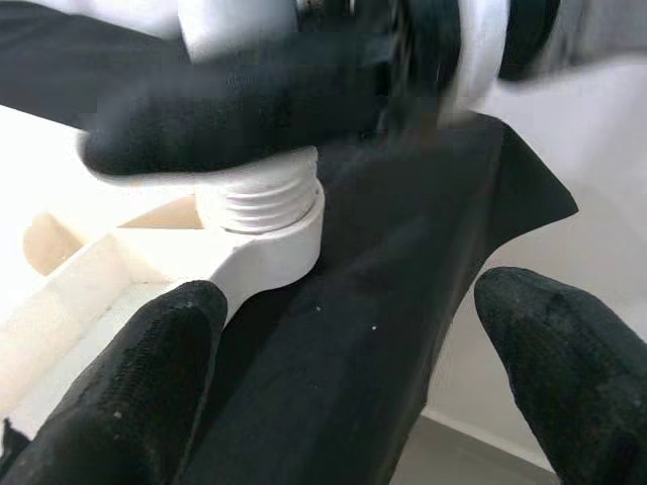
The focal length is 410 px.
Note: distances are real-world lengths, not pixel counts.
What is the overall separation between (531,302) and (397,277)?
0.155 meters

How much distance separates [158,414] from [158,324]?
0.015m

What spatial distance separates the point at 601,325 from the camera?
0.070m

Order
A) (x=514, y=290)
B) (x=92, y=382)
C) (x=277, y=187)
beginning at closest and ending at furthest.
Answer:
1. (x=92, y=382)
2. (x=514, y=290)
3. (x=277, y=187)

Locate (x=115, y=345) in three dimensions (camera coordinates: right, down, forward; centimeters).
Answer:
(-3.7, 1.8, 7.1)

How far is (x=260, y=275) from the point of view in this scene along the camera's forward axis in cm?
20.9

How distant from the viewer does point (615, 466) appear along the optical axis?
61 mm

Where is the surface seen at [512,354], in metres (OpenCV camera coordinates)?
(0.039, 0.023, 0.085)

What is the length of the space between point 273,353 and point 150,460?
13.6 cm

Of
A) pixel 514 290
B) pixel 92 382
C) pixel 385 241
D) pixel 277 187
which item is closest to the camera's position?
pixel 92 382

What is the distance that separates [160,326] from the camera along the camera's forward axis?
0.242 ft

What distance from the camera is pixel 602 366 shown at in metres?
0.065

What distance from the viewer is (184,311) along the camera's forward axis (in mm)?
81

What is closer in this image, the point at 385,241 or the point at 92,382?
the point at 92,382

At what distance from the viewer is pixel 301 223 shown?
0.665ft

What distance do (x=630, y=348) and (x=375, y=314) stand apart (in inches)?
6.12

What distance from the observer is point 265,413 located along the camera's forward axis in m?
0.177

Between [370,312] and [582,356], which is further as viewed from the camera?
[370,312]

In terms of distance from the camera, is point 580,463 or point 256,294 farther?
point 256,294

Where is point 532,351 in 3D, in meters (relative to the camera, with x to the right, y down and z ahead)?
(0.040, 0.021, 0.079)

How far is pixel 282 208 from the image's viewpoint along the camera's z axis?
189 mm
